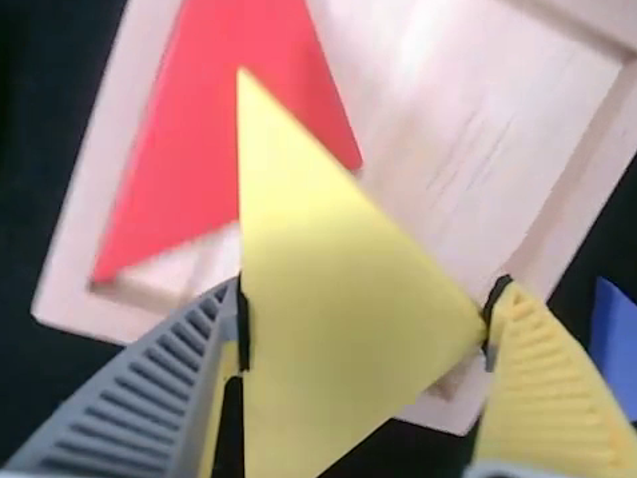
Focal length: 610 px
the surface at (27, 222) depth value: 5 inches
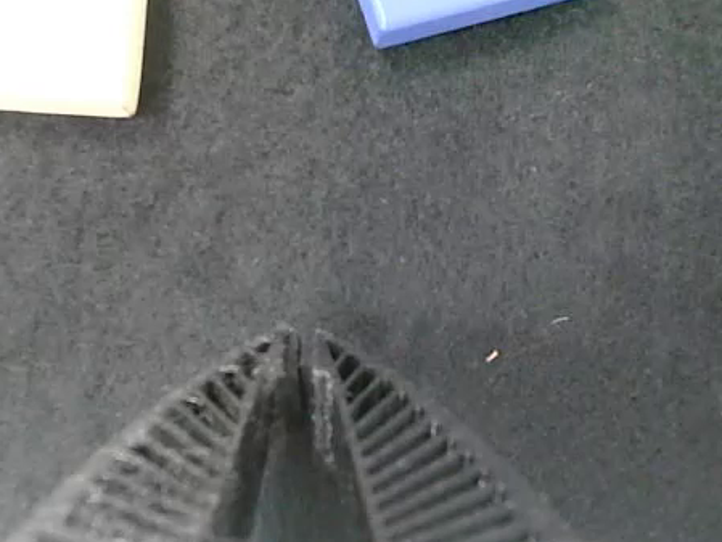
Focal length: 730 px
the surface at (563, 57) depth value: 6 inches
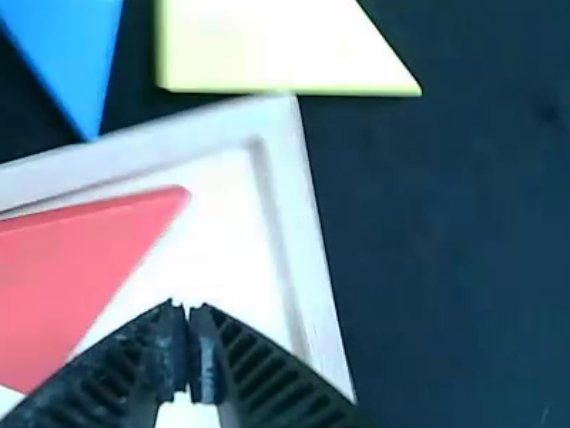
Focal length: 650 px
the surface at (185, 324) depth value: 5 inches
